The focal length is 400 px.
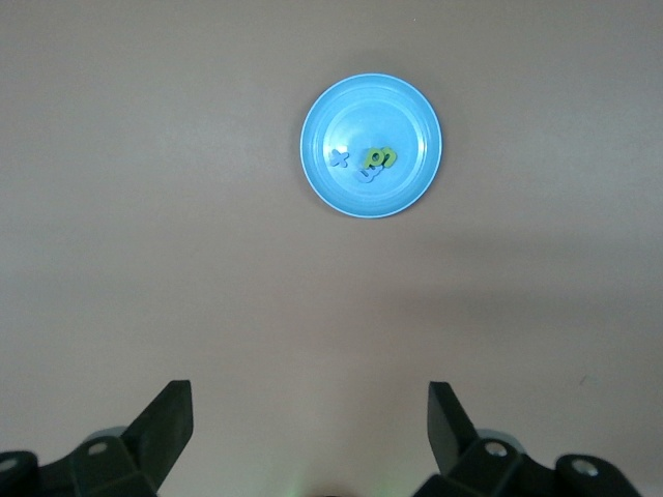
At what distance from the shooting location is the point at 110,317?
65.8cm

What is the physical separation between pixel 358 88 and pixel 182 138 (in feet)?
0.895

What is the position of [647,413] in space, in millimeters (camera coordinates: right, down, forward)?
(494, 254, 629)

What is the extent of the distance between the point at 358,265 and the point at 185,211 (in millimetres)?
281

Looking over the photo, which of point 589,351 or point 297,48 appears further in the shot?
point 589,351

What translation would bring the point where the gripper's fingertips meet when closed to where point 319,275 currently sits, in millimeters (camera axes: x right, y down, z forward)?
(-13, -27, 462)

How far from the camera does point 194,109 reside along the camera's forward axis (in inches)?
23.44

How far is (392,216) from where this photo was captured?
1.983ft

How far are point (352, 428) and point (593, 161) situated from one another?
1.812 ft

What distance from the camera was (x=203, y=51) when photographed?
22.89 inches

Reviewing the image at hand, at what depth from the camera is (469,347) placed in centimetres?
63.0

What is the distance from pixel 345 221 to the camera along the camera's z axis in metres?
0.610

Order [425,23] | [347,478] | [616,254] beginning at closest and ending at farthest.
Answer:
[425,23], [616,254], [347,478]

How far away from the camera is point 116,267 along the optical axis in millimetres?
644

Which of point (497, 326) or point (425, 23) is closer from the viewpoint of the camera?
point (425, 23)

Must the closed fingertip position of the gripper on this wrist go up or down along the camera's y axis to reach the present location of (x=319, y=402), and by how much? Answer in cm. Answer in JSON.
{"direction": "down", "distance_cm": 18.4}

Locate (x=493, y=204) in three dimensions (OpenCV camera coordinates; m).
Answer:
(0.235, -0.072, 0.592)

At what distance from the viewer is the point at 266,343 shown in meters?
0.650

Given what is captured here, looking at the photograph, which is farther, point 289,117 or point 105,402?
point 105,402

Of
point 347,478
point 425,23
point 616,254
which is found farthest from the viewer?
point 347,478

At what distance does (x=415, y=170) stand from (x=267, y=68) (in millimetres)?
261

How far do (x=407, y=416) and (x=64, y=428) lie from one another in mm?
596

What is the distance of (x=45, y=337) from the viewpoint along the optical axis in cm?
67.2

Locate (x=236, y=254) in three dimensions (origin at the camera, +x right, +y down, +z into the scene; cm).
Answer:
(-15.3, 0.2, 62.8)

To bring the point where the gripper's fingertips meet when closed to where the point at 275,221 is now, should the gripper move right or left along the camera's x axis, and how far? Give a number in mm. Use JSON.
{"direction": "left", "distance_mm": 81}

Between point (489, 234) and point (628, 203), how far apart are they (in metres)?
0.203

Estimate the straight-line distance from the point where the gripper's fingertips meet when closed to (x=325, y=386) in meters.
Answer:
0.516
